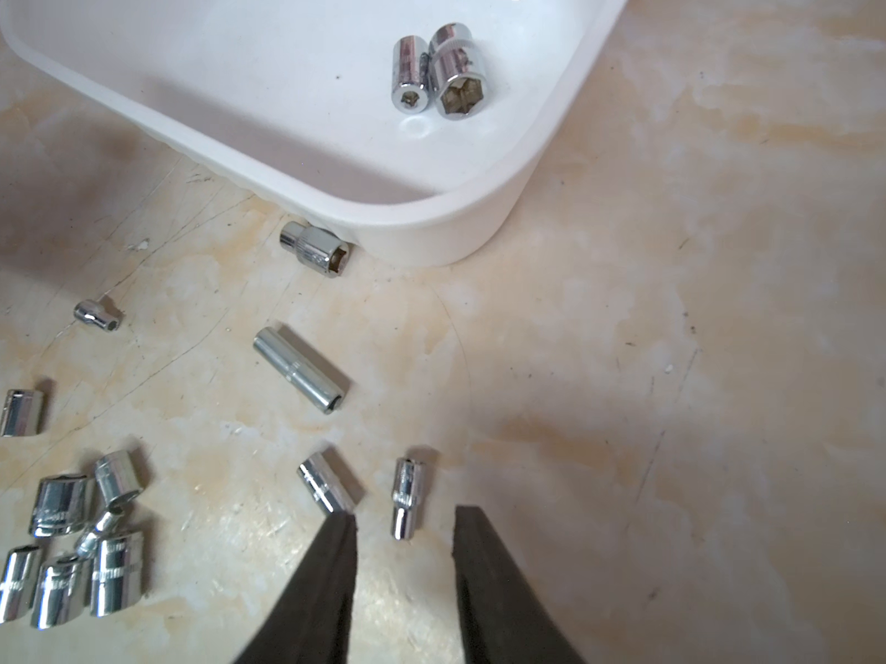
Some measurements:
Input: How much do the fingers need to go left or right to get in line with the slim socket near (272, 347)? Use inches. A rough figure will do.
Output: My estimate is 2 in left.
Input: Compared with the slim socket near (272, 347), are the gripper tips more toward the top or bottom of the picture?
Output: The gripper tips are nearer the bottom of the picture than the slim socket near (272, 347).
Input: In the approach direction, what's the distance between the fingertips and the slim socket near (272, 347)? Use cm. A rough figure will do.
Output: The slim socket near (272, 347): 8 cm.
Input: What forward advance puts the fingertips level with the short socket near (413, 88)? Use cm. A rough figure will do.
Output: The short socket near (413, 88): 14 cm.
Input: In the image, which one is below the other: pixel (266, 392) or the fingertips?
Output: The fingertips appear below pixel (266, 392) in the image.
